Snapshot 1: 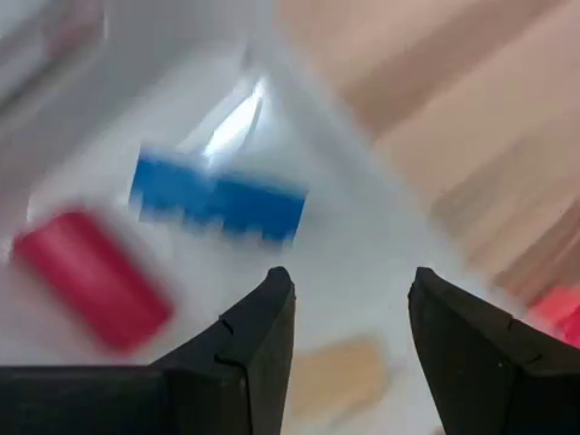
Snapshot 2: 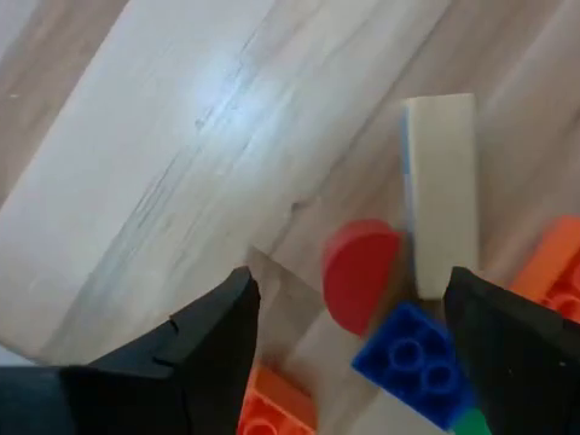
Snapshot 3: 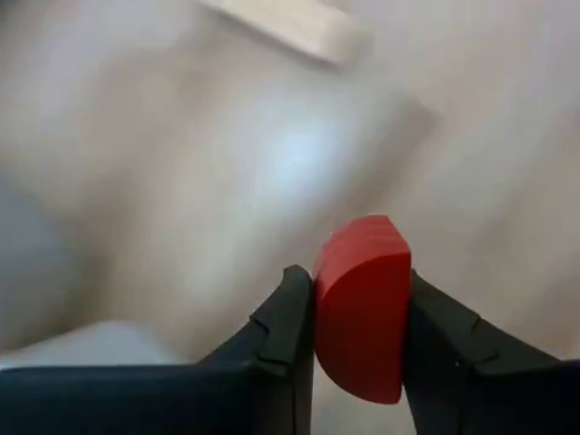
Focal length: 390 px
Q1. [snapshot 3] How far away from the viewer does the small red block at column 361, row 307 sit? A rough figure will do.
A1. roughly 83mm

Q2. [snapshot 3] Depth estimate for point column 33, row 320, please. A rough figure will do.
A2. roughly 180mm

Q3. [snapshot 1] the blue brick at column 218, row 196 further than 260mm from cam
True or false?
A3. false

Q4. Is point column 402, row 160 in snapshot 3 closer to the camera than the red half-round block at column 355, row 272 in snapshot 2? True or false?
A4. false

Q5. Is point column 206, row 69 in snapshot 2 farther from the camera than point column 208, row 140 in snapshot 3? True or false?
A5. false

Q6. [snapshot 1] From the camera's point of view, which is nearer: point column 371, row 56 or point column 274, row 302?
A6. point column 274, row 302

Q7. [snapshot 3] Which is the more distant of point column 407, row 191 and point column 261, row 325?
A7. point column 407, row 191

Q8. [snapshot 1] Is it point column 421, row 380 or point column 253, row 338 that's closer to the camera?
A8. point column 253, row 338

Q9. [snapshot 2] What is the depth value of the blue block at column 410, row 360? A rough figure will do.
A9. roughly 145mm

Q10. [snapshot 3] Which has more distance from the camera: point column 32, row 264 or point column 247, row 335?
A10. point column 32, row 264

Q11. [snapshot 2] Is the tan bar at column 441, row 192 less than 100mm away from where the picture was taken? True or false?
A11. false

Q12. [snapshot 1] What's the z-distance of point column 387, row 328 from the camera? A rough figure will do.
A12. roughly 199mm

